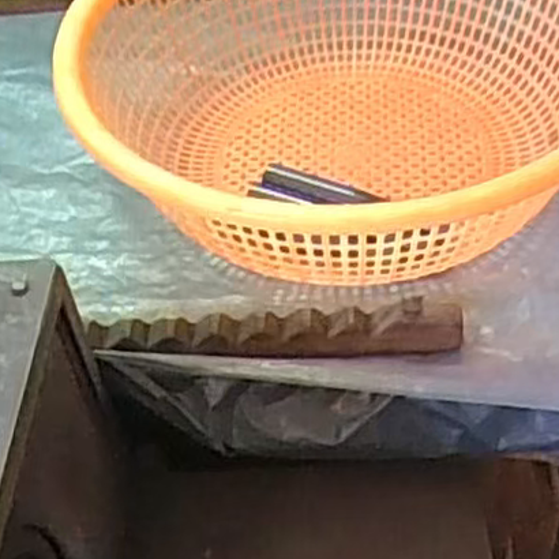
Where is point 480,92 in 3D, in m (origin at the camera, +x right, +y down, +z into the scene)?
(0.169, -0.157, 0.787)

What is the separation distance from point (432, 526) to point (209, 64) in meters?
0.437

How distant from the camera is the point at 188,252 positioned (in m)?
0.683

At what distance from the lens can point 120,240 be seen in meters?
0.696

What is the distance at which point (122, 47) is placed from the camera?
73.3cm

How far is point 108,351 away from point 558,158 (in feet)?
0.999

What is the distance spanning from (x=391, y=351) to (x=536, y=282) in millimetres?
118

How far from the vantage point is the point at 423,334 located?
59.5 centimetres

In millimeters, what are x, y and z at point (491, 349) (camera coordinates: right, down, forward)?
(140, 47, 601)

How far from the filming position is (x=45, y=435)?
522 mm

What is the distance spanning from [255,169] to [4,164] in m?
0.213

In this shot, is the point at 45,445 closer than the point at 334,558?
Yes

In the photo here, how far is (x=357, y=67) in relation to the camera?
82.9 cm

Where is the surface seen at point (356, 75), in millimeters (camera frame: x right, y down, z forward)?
(67, -177, 818)

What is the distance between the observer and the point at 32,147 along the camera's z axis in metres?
0.789

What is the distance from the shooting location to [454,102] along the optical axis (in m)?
0.782

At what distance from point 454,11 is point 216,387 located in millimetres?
414

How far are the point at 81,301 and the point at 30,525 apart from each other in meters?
0.207

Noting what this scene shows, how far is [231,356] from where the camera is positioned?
600 mm
